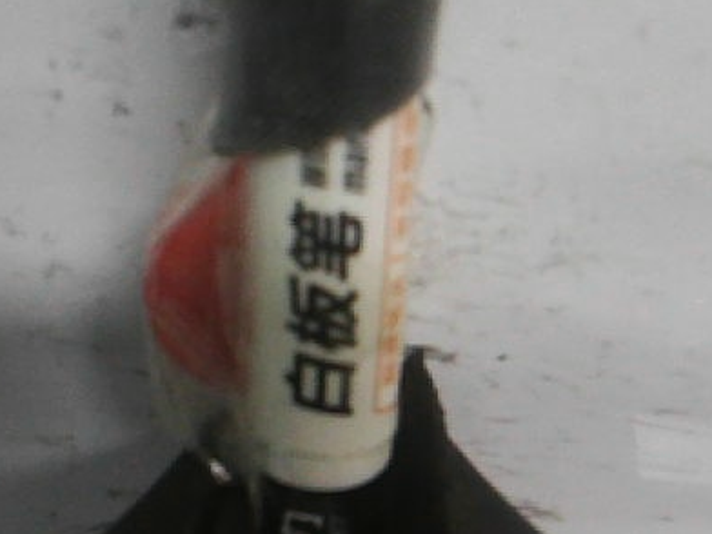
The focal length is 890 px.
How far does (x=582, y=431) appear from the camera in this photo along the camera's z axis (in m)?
0.119

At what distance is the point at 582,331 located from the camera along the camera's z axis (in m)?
0.112

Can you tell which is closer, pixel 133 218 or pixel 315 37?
pixel 315 37

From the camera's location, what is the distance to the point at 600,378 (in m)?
0.115

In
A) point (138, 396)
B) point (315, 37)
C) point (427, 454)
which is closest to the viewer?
point (315, 37)

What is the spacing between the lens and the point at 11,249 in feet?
0.359

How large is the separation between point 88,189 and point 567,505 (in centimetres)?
7.7

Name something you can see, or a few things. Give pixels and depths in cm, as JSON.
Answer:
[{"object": "marker", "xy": [329, 349], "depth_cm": 8.5}]

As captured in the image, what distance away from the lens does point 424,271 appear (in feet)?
0.356

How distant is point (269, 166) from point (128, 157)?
0.029 meters

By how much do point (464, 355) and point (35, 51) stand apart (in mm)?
62

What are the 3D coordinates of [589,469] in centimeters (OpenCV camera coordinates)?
(3.1, 2.7, 12.2)

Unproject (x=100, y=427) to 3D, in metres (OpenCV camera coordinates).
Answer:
(-0.035, 0.022, 0.122)

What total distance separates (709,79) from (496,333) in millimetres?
38

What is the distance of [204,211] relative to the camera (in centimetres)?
9.2

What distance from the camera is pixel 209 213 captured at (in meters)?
0.091

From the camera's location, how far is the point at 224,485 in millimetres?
96

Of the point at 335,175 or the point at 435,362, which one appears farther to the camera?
the point at 435,362
